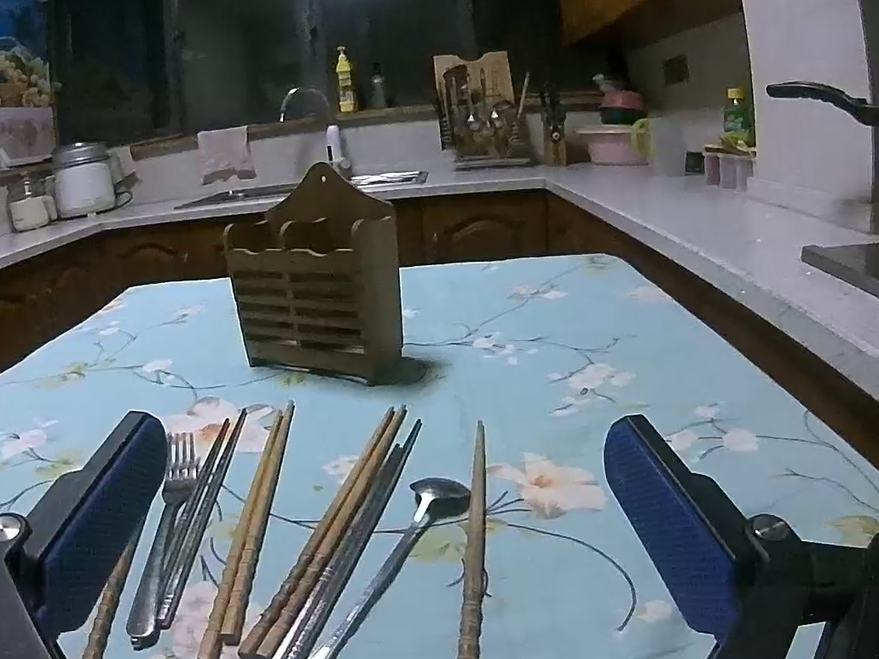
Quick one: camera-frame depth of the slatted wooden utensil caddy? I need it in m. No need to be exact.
It's roughly 0.44 m from the lens.
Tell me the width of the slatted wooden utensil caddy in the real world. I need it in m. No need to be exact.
0.16 m
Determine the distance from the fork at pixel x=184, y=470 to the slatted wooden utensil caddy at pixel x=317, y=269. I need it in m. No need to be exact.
approx 0.19 m
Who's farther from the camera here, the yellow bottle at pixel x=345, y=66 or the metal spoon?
The more distant is the yellow bottle.
